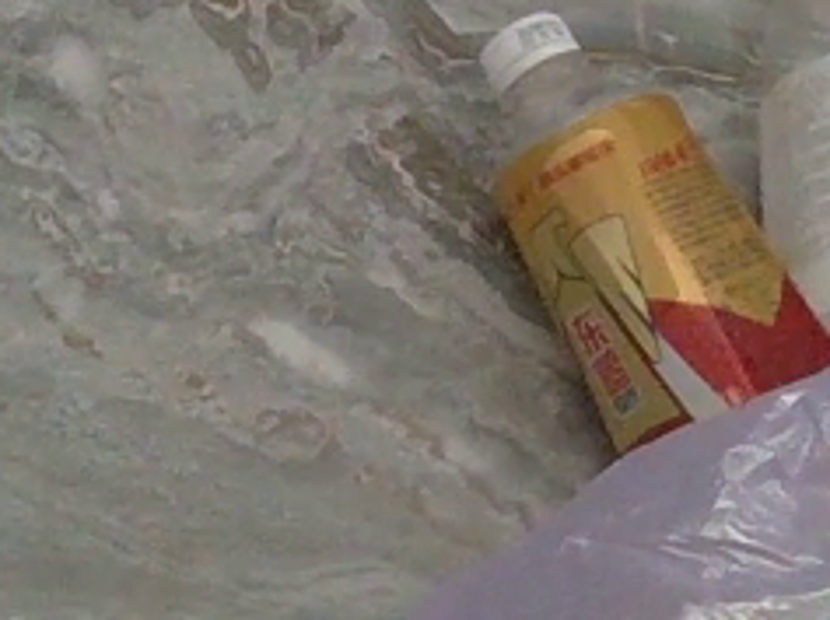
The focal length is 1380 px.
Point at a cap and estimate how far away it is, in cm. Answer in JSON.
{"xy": [534, 36], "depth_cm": 43.6}
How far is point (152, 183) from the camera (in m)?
0.410
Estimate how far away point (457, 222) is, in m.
0.447
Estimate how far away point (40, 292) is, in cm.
38.2
